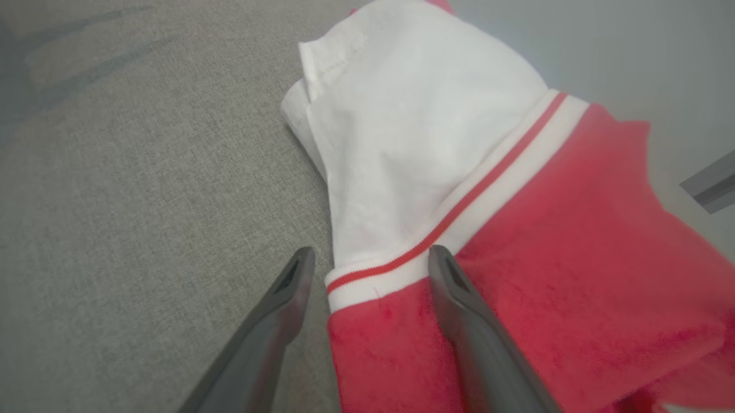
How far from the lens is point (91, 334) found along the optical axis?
10.4 centimetres

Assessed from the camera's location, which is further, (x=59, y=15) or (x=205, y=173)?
(x=59, y=15)

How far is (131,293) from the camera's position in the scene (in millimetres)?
112

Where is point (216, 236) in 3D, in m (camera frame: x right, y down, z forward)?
(-0.067, 0.003, 0.126)

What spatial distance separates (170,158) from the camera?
14.5 centimetres

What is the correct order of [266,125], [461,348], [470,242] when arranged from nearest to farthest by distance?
[461,348] < [470,242] < [266,125]

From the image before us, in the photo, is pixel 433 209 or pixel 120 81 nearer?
pixel 433 209

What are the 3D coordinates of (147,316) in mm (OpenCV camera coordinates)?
(-85, 34, 108)

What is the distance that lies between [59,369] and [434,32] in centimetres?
19.2

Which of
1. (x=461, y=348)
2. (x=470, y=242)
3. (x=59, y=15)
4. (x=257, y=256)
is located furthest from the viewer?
(x=59, y=15)

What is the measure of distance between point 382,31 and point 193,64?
139 millimetres

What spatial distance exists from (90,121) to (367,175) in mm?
166

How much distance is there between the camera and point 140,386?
97 millimetres

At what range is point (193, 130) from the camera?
15.5cm

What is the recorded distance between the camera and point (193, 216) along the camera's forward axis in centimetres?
13.0

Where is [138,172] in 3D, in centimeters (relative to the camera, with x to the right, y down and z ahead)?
(-11.4, -2.8, 13.9)

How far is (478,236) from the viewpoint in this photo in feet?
0.326

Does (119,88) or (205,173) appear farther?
(119,88)

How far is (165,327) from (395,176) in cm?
10.5

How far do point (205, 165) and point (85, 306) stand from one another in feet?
0.258

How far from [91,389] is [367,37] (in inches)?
6.81

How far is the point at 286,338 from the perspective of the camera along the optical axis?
3.05 inches

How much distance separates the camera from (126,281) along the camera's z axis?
0.114 meters
